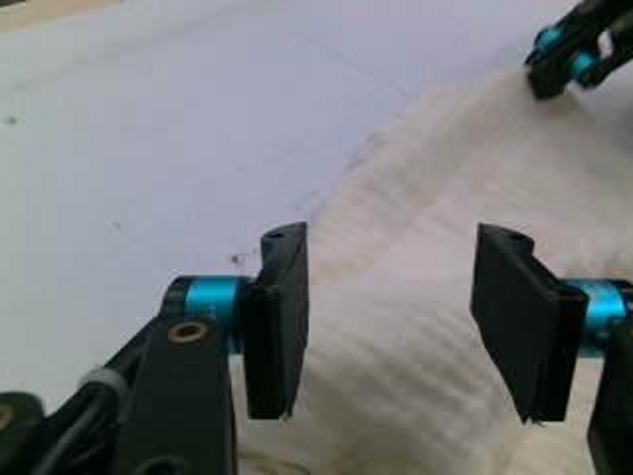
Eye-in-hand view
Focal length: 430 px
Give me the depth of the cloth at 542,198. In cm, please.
22.7 centimeters
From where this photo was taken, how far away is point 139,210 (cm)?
20.8 centimeters
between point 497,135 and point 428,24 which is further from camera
Point 428,24
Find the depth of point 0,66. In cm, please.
27.4 centimeters
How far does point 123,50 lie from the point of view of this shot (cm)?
29.5 centimeters
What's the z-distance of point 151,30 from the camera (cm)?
31.3 centimeters
